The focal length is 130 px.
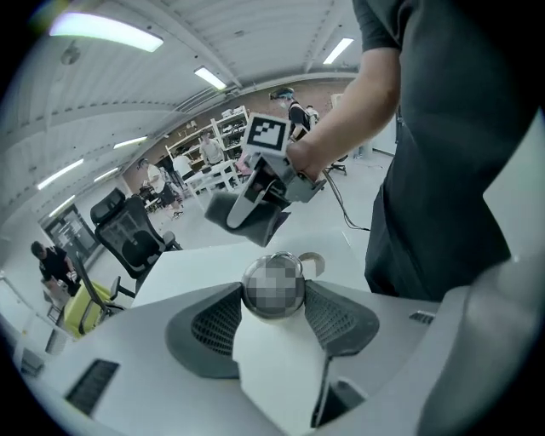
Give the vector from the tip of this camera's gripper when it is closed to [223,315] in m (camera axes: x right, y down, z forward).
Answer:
(-0.038, 0.006, -0.043)

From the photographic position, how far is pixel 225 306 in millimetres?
69

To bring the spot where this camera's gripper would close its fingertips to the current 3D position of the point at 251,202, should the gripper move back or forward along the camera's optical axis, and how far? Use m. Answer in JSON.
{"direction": "forward", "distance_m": 0.082}

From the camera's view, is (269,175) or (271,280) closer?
(271,280)

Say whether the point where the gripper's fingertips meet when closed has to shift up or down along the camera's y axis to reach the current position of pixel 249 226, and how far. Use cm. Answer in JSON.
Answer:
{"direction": "up", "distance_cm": 4.4}

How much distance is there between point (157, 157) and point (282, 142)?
5.779 meters

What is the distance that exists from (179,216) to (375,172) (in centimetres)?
462.3

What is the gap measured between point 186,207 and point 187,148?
2.135 m

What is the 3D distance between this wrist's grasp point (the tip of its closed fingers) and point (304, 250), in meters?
0.178

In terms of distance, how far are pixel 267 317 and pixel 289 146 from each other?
224mm

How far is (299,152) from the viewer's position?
0.191m

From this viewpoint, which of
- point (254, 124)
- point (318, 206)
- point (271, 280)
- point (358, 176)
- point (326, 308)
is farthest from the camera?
point (358, 176)

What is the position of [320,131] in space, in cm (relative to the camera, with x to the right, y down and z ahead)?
(8.2, -14.8, 18.3)

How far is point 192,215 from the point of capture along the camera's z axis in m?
2.645

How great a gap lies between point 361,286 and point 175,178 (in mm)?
5567

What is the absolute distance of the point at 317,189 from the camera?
21.1 cm

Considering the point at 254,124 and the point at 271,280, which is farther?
the point at 254,124

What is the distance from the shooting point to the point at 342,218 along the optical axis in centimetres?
147.4

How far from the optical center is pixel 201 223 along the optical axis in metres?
2.226

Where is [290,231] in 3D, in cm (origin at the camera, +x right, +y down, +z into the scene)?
(23.1, 12.9, 150.7)

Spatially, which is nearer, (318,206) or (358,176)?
(318,206)

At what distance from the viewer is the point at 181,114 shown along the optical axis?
286.9 cm

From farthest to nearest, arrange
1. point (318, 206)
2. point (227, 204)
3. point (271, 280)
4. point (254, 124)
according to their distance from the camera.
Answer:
1. point (318, 206)
2. point (227, 204)
3. point (254, 124)
4. point (271, 280)

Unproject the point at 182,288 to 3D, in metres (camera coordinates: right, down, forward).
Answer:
(-0.224, 0.173, 0.267)

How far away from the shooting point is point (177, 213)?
297.8 cm

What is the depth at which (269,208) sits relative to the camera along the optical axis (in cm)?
21.8

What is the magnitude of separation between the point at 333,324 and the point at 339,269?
0.185 m
